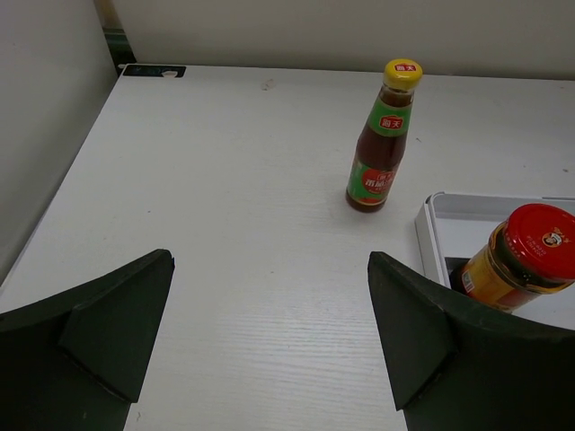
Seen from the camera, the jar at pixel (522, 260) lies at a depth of 262 mm.
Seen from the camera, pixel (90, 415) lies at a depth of 90 mm.
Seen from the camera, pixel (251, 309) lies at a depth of 382 mm.
